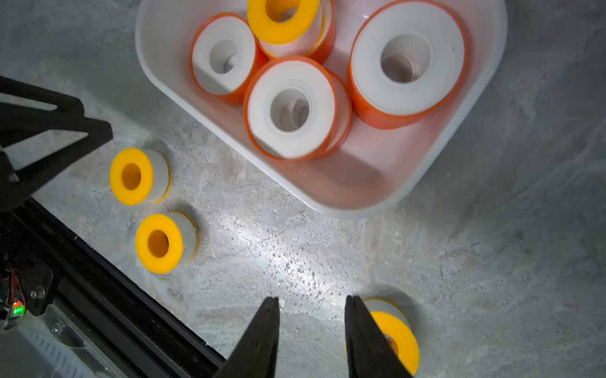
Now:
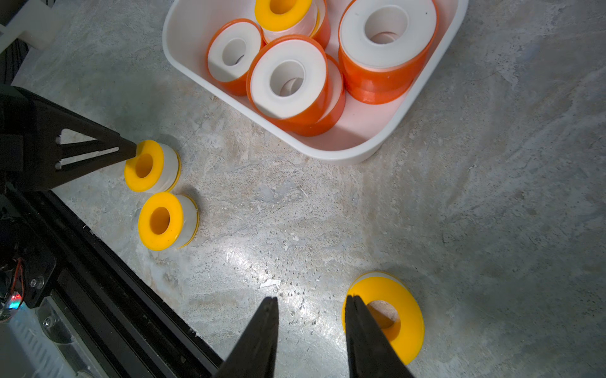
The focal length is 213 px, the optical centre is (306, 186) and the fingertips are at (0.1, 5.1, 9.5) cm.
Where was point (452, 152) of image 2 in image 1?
[459, 187]
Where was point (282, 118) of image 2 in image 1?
[284, 157]
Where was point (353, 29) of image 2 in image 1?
[367, 59]
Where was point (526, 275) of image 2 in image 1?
[513, 308]
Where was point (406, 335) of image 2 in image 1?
[402, 352]
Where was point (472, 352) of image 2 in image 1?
[457, 368]
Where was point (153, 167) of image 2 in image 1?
[141, 179]
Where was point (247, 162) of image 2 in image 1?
[246, 181]
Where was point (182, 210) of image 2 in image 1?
[180, 234]
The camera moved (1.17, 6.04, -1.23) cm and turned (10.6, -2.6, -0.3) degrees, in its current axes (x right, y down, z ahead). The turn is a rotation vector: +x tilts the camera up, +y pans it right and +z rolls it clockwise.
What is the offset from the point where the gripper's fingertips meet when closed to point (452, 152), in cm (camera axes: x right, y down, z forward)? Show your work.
In image 1: (459, 187)
Lens distortion: small
Corrected for the turn = (459, 187) rotated by (-10.6, 2.6, 0.3) degrees = (477, 229)
Shift in y = 229 - 152 = 77 px
Pixels from centre = 229 - 186 = 43 px
Depth = (focal length · move down - pixels from centre · move ahead) / shift = (213 · 6.04 - 43 · (-1.23)) / 77 = (1286.52 - (-52.89)) / 77 = 1339.41 / 77 = 17.4 cm
Right of the camera ≈ 11.9 cm
Down from the camera ≈ -2.6 cm
Offset = (right, down, depth) - fingertips = (11.9, -2.6, 17.4) - (0.1, 5.1, 9.5) = (11.8, -7.7, 7.9) cm
Between the fingers? no
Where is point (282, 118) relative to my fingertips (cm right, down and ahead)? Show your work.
In image 1: (284, 157)
Lens distortion: small
Corrected for the turn = (284, 157) rotated by (-10.6, 2.6, 0.3) degrees = (294, 197)
Shift in y = 197 - 118 = 79 px
Pixels from centre = 197 - 186 = 11 px
Depth = (focal length · move down - pixels from centre · move ahead) / shift = (213 · 6.04 - 11 · (-1.23)) / 79 = (1286.52 - (-13.53)) / 79 = 1300.05 / 79 = 16.5 cm
Right of the camera ≈ -1.9 cm
Down from the camera ≈ -5.0 cm
Offset = (right, down, depth) - fingertips = (-1.9, -5.0, 16.5) - (0.1, 5.1, 9.5) = (-2.0, -10.1, 7.0) cm
Between the fingers? no
